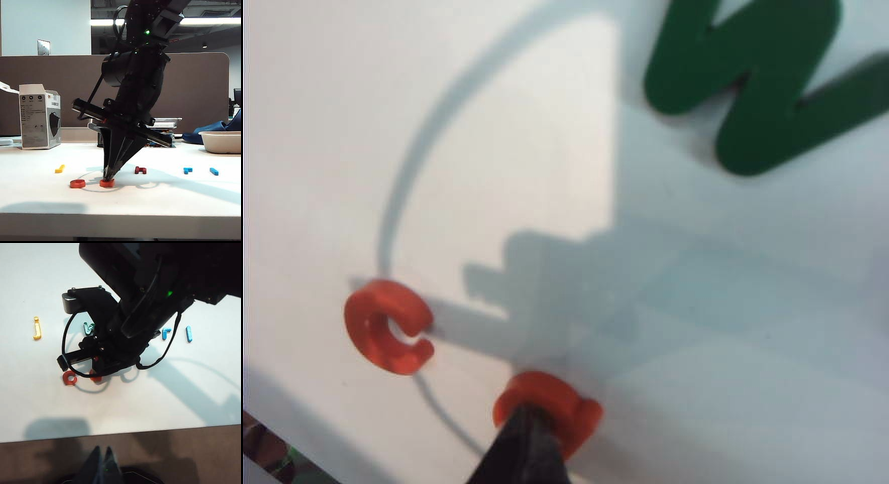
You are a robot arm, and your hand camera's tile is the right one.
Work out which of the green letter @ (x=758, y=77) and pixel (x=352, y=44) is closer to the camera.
The green letter @ (x=758, y=77)
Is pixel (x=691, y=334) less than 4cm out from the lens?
No
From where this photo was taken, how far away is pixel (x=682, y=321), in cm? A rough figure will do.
~8cm
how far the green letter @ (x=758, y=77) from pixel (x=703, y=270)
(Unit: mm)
~31mm
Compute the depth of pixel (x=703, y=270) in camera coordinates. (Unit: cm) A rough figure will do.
~8cm
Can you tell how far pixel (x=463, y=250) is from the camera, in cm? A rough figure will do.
~9cm
